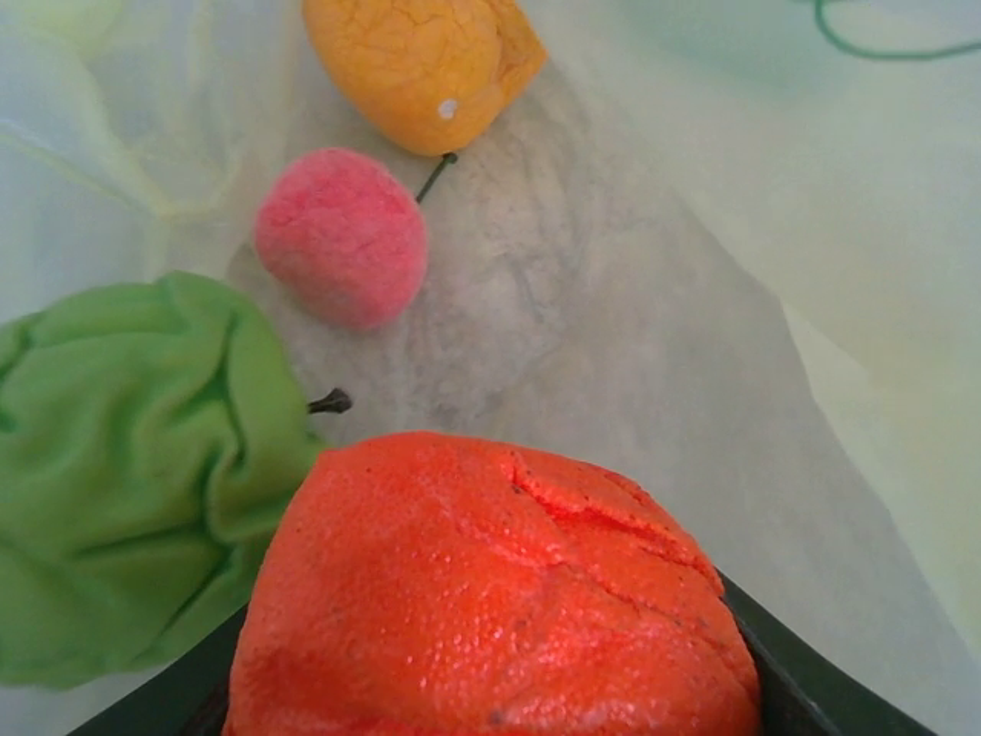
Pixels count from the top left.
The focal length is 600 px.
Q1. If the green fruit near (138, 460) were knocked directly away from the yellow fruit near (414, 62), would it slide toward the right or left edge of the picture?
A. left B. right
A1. A

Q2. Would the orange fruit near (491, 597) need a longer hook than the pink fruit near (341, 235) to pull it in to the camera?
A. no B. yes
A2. A

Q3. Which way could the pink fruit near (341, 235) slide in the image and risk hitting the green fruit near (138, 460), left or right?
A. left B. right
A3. A

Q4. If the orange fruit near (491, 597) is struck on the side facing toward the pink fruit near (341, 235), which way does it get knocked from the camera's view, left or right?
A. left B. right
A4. B

